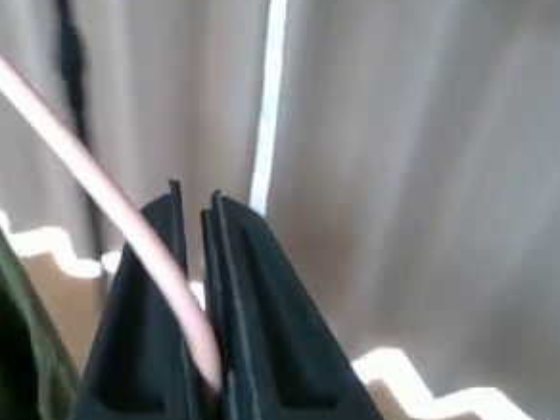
1. Measure point x=319, y=259 to point x=116, y=116, straight line. Report lengths in cm.
about 38.9 cm
2. how about point x=514, y=60, is it farther than 30 cm from the camera
yep
3. Let me know the depth of point x=319, y=259. Report lengths in cm.
about 100.6 cm
4. Work out how far point x=139, y=70 is from point x=514, y=60. Report lengths in cm.
about 42.4 cm
5. How far away does point x=210, y=62 sit from the point where this was shot? Report lengths in cm.
about 76.9 cm
6. how far apart point x=229, y=98 and point x=330, y=162
Report lengths in cm.
about 16.0 cm
7. Estimate depth: point x=229, y=98. Report lengths in cm.
about 80.9 cm
8. Guess how far point x=116, y=116 is from the lens. Report lengths in cm.
about 85.3 cm
